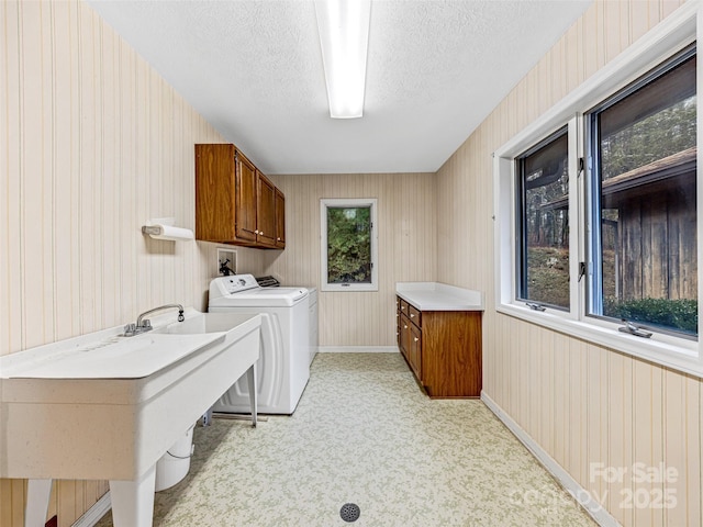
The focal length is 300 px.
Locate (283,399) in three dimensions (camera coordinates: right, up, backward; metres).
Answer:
(-0.55, -1.10, -2.42)

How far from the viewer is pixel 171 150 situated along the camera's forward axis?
2.06m

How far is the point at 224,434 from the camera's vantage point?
7.07ft

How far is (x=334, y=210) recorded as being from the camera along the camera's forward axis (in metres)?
4.23

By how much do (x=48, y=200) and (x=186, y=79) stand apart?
1217 mm

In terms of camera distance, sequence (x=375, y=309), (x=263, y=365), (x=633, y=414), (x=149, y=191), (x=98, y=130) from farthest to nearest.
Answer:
(x=375, y=309)
(x=263, y=365)
(x=149, y=191)
(x=98, y=130)
(x=633, y=414)

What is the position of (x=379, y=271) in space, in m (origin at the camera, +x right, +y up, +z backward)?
(0.39, -0.11, -4.13)

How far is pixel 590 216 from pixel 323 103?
6.26ft

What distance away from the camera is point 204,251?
8.36 feet

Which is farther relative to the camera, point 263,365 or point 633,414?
point 263,365

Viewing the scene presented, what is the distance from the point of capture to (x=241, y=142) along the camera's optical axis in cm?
302

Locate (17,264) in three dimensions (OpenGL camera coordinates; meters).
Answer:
(-1.25, 0.00, -1.11)

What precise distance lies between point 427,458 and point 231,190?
7.81 feet

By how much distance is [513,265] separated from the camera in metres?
2.32

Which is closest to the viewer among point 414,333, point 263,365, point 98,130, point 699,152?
point 699,152

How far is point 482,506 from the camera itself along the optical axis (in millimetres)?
1485

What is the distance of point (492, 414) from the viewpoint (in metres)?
2.39

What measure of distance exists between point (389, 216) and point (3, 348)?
3.65 meters

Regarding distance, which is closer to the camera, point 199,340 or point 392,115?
point 199,340

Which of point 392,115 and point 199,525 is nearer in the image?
point 199,525

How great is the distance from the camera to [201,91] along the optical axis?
2.10 meters

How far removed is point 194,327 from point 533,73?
9.22ft

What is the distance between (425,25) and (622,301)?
167 cm
